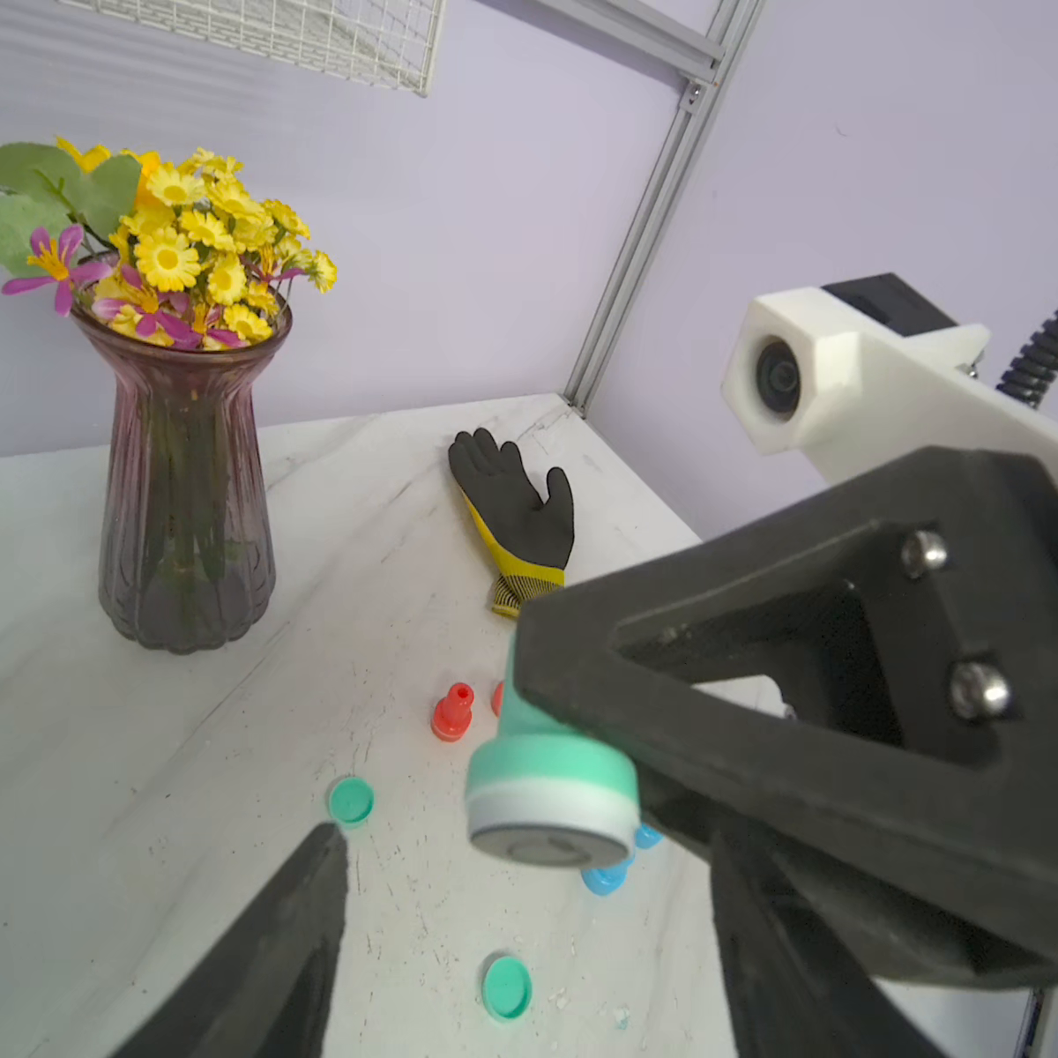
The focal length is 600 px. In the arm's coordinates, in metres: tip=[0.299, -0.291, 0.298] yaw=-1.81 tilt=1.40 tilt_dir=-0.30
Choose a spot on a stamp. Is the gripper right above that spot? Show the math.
Stamp: pixel (552, 797)
Spot straight below the gripper: (537, 857)
Gap right in the picture ≈ -0.004 m
Gap up in the picture ≈ -0.001 m
Picture right, in the arm's axes = (cos(yaw), sin(yaw)) = (cos(-1.81), sin(-1.81)) = (-0.237, -0.972)
Picture up, in the arm's axes = (-sin(yaw), cos(yaw)) = (0.972, -0.237)
Move = gap right · picture right + gap up · picture up = -0.004 · (-0.237, -0.972) + (-0.001) · (0.972, -0.237) = (0.000, 0.004) m
Goal = tip + move = (0.299, -0.291) + (0.000, 0.004) = (0.299, -0.287) m
Length of the move = √(0.000² + 0.004²) = 0.004 m
Lined up (within 0.02 m)? 0.004 < 0.02, so yes
